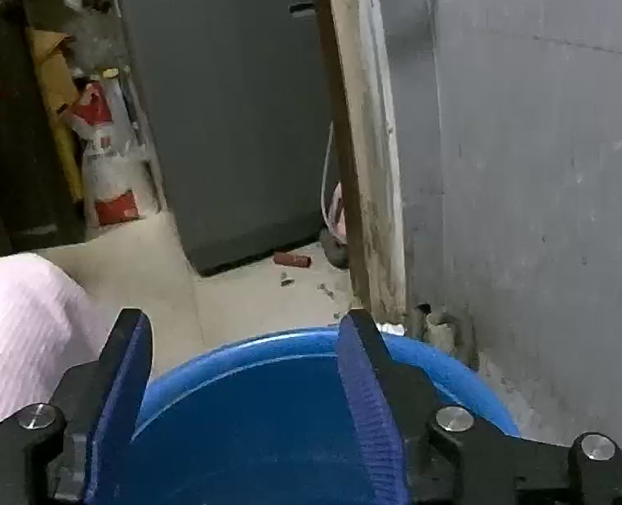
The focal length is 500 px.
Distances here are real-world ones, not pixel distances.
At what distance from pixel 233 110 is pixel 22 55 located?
0.758m

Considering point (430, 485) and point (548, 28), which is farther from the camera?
point (548, 28)

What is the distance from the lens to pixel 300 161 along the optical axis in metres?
1.199

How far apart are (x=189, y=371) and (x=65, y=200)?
137.6cm

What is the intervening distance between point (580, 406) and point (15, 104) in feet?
5.238

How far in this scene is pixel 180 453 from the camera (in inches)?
13.82

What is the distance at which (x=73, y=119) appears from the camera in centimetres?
146.3

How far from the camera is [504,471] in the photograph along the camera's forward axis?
7.0cm

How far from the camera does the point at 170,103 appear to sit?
102.5 cm

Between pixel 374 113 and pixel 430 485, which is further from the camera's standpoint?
pixel 374 113

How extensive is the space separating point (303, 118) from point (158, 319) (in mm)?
587

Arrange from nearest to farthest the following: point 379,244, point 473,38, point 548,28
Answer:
point 548,28, point 473,38, point 379,244

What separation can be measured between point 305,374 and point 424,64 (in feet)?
1.956

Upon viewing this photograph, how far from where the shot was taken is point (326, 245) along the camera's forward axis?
4.185 ft

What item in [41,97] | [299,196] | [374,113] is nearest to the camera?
[374,113]

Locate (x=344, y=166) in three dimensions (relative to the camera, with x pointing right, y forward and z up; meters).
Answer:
(0.064, 0.928, 0.158)

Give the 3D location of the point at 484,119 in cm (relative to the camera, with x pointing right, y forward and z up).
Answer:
(26.3, 69.8, 18.9)

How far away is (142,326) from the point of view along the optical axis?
109 millimetres

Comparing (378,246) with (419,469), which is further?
(378,246)

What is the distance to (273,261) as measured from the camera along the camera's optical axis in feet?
4.241

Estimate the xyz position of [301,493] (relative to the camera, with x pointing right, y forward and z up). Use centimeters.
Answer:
(-0.2, 44.1, -23.1)

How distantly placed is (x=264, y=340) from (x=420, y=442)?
0.969ft

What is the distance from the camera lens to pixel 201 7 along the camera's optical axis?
0.960 m
